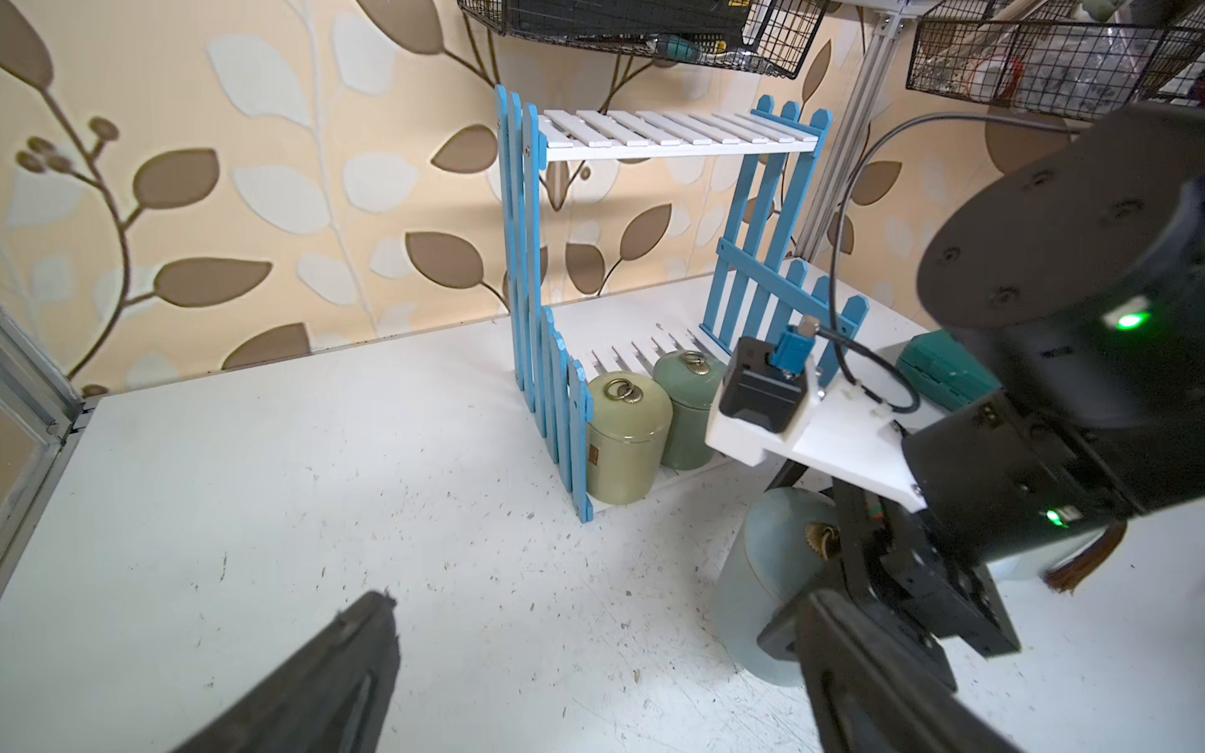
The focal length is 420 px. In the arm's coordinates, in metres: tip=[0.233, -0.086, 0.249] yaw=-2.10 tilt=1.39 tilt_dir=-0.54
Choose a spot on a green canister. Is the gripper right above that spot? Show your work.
Green canister: pixel (629, 427)
Going straight down, the gripper lands: below the image
Error right in the image ≈ 0.034 m
Error up in the image ≈ 0.198 m
Image right, in the arm's axes = (cos(yaw), sin(yaw)) = (cos(-2.10), sin(-2.10)) = (-0.505, -0.863)
Image up, in the arm's axes = (-sin(yaw), cos(yaw)) = (0.863, -0.505)
Move = error right × image right + error up × image up = 0.034 × (-0.505, -0.863) + 0.198 × (0.863, -0.505) = (0.154, -0.129) m
Target = tip + move = (0.233, -0.086) + (0.154, -0.129) = (0.387, -0.215) m
Distance to move = √(0.154² + (-0.129)²) = 0.201 m
Lined up (within 0.02 m)? 0.201 ≥ 0.02, so no
